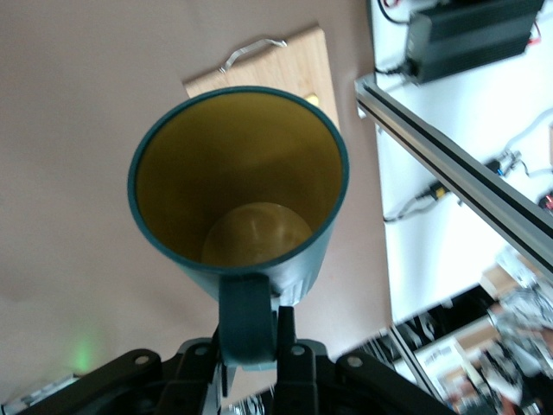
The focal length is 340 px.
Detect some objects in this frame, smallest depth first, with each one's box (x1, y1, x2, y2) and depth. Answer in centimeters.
aluminum extrusion bar: [355, 73, 553, 282], 38.7 cm
black power supply: [400, 0, 544, 84], 58.3 cm
cardboard box: [480, 265, 519, 299], 146.7 cm
cardboard box: [456, 321, 500, 353], 204.1 cm

